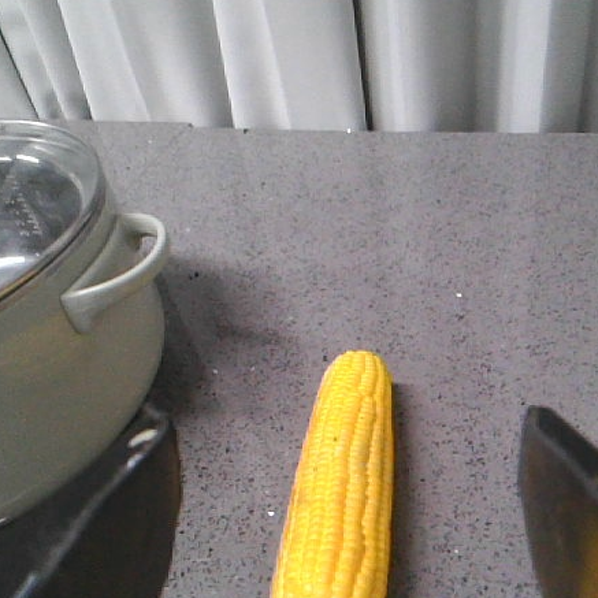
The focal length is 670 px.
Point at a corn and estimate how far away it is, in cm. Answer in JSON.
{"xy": [333, 560], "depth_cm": 27.9}
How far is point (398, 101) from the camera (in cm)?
67.3
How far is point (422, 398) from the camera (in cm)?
40.4
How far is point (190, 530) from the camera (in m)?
0.352
